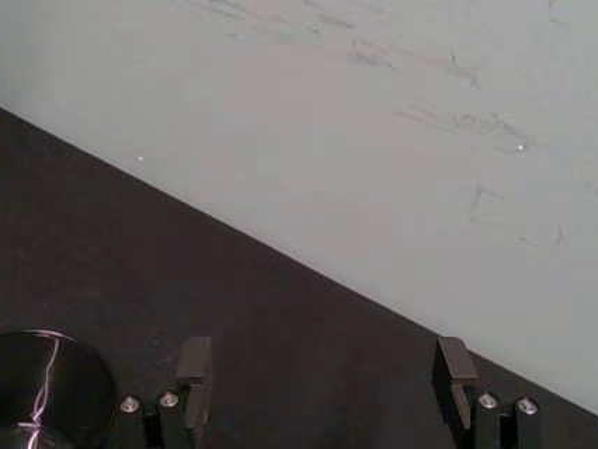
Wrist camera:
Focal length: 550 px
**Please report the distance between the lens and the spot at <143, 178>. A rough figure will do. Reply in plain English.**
In camera coordinates, the spot at <143, 178> has a depth of 0.46 m.

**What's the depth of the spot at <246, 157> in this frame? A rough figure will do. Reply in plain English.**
The range from the camera to the spot at <246, 157> is 0.43 m.

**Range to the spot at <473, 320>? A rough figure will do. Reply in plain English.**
In camera coordinates, the spot at <473, 320> has a depth of 0.42 m.

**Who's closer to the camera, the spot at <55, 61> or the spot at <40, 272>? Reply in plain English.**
Comparing the spot at <55, 61> and the spot at <40, 272>, the smaller distance from the camera belongs to the spot at <40, 272>.

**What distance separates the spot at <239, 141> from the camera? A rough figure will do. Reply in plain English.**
The depth at the spot at <239, 141> is 0.42 m.

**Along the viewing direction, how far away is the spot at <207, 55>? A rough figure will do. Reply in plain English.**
The spot at <207, 55> appears at a camera distance of 0.40 m.

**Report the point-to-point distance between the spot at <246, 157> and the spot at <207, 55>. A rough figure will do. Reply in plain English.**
Measured point to point, the spot at <246, 157> and the spot at <207, 55> are 0.08 m apart.

